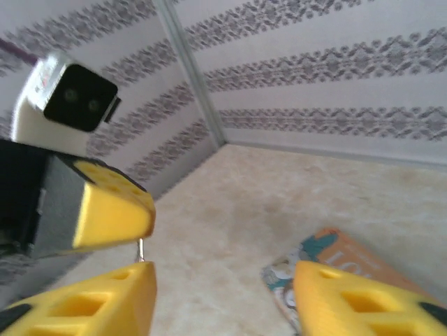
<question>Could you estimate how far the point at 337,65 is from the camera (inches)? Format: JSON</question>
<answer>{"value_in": 22.5}</answer>
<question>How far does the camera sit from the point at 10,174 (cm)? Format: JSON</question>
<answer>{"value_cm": 15.4}</answer>
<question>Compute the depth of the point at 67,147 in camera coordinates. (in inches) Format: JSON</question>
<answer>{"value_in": 7.7}</answer>
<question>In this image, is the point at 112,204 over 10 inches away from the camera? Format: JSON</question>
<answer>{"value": false}</answer>
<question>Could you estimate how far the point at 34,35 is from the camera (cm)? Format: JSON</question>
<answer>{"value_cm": 61.9}</answer>
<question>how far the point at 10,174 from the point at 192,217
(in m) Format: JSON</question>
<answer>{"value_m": 0.526}</answer>
